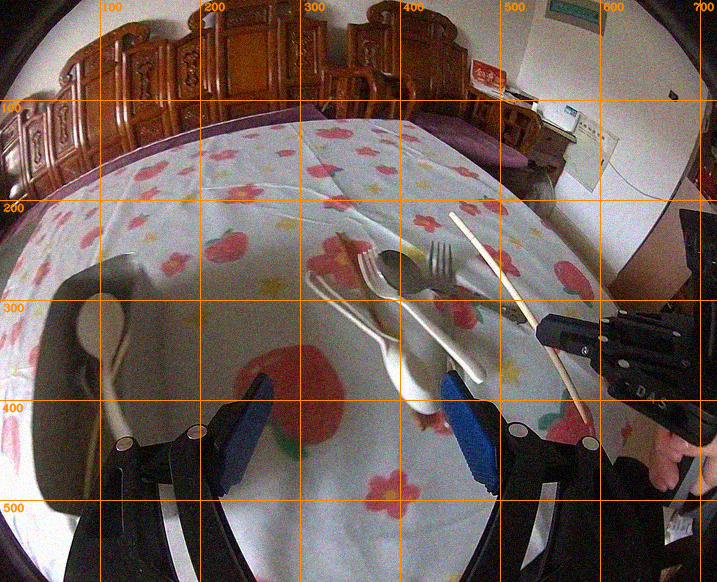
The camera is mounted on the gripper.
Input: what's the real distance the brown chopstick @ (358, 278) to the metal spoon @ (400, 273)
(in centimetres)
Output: 3.9 centimeters
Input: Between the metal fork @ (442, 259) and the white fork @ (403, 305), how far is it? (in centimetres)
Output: 8.0 centimeters
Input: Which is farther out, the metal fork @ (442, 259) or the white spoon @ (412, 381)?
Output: the metal fork
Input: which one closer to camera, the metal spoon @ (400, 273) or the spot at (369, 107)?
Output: the metal spoon @ (400, 273)
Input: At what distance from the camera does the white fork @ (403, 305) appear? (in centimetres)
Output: 24.0 centimeters
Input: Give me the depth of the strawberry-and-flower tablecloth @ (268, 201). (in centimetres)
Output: 31.7 centimeters
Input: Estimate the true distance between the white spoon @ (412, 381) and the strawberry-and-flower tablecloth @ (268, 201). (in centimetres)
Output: 27.2 centimeters
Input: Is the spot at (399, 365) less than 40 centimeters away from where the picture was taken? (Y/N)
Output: Y
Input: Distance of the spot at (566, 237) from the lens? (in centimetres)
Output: 137.0 centimeters
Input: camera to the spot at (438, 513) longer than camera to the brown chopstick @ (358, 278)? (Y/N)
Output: N
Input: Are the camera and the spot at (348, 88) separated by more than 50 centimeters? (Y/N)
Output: Y
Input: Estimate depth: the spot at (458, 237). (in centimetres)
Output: 31.1 centimeters
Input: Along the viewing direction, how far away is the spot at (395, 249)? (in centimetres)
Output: 28.4 centimeters
